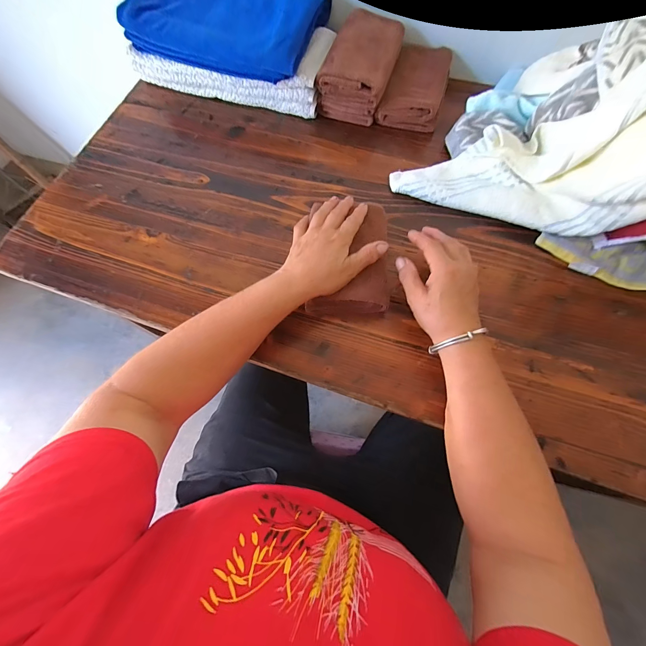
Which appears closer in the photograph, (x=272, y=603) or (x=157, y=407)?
(x=272, y=603)

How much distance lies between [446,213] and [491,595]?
1.439 feet

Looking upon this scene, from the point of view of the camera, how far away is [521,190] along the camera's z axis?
42.7 cm

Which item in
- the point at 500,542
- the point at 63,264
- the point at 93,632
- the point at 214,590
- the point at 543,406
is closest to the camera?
the point at 93,632

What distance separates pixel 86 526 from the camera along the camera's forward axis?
0.18 metres

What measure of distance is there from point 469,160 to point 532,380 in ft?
1.06

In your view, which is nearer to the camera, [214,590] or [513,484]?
[214,590]

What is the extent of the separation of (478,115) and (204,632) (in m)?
0.64

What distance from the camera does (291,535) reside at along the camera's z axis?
24.6cm

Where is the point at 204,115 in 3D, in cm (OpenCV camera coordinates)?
(-21.2, -37.2, 54.5)

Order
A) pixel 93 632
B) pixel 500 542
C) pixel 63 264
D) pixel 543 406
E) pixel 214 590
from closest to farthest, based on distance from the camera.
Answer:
pixel 93 632 < pixel 214 590 < pixel 500 542 < pixel 543 406 < pixel 63 264

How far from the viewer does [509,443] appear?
281 millimetres

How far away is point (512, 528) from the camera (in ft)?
0.86

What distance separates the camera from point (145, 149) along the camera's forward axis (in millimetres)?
521

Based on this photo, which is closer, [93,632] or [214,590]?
[93,632]

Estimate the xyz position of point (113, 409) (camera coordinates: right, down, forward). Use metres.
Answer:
(-0.188, 0.078, 0.274)

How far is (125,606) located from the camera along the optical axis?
163 millimetres

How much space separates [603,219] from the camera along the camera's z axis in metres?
0.36

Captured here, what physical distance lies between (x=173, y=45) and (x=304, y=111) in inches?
9.06

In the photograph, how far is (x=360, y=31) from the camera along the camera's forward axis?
500 millimetres

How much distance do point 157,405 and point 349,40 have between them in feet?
1.96

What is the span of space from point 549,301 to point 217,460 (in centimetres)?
53.1

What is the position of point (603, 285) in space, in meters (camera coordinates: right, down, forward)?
(0.367, -0.049, 0.398)
